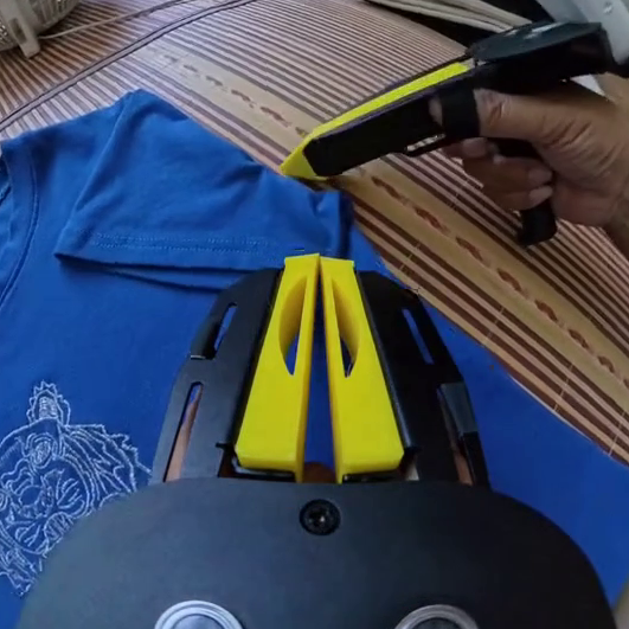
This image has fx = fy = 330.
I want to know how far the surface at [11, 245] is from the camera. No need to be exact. Roughly 9 inches
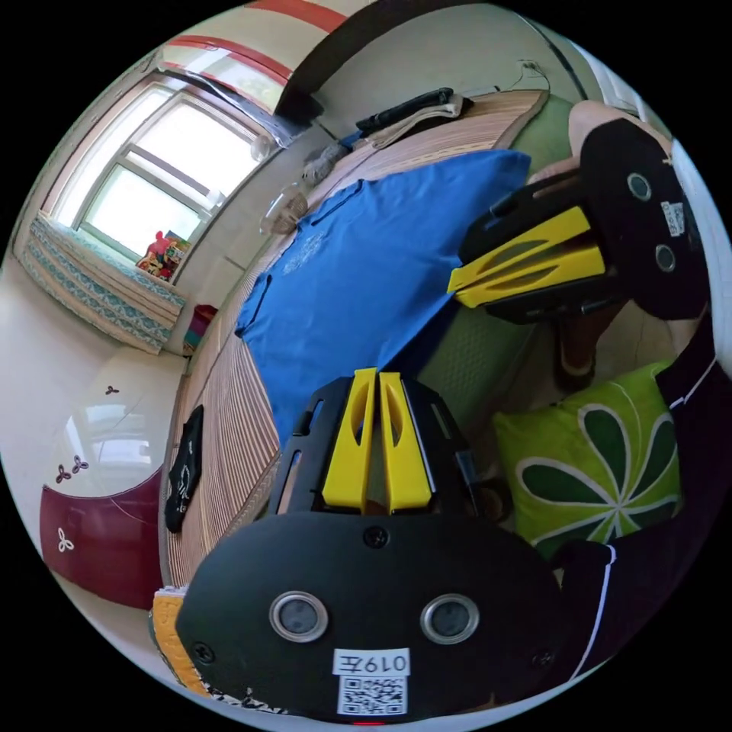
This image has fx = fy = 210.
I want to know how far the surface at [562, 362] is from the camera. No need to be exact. Roughly 22 inches
